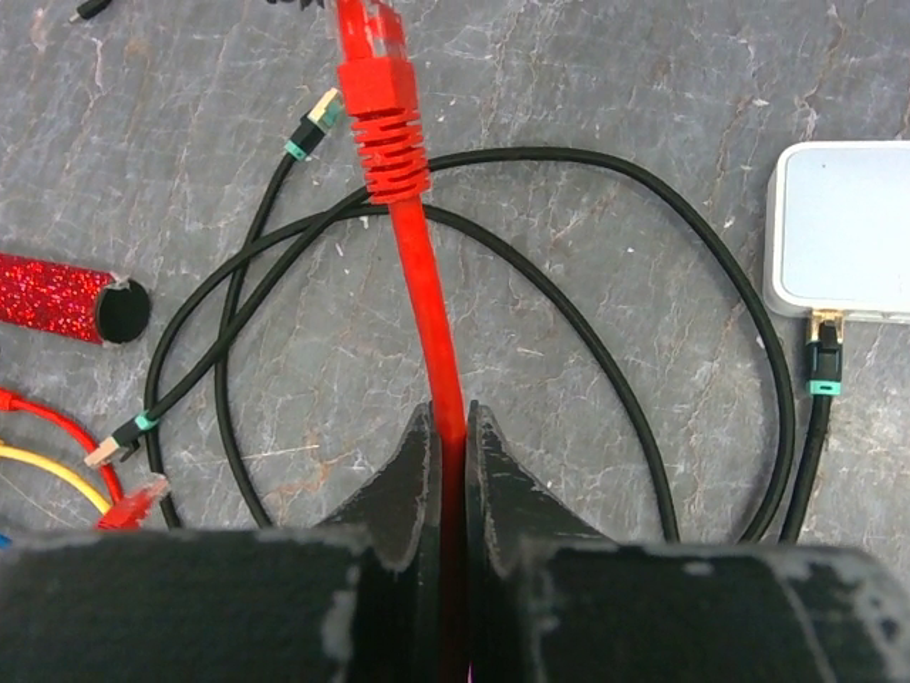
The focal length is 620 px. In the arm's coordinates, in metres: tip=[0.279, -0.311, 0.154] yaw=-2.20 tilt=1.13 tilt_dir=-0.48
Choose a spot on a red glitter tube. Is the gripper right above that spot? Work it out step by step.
Red glitter tube: pixel (86, 305)
Going straight down, the gripper lands at: (551, 451)
Gap right in the picture: about -0.233 m
Gap up in the picture: about 0.077 m
Picture right, in the arm's axes = (cos(yaw), sin(yaw)) = (cos(-2.20), sin(-2.20)) = (-0.589, -0.808)
Picture up, in the arm's axes = (-sin(yaw), cos(yaw)) = (0.808, -0.589)
Move = gap right * picture right + gap up * picture up = -0.233 * (-0.589, -0.808) + 0.077 * (0.808, -0.589) = (0.199, 0.143) m
Target = tip + move = (0.279, -0.311) + (0.199, 0.143) = (0.478, -0.168) m
Length of the move = sqrt(0.199^2 + 0.143^2) = 0.245 m
Lined up (within 0.02 m)? 0.245 >= 0.02, so no
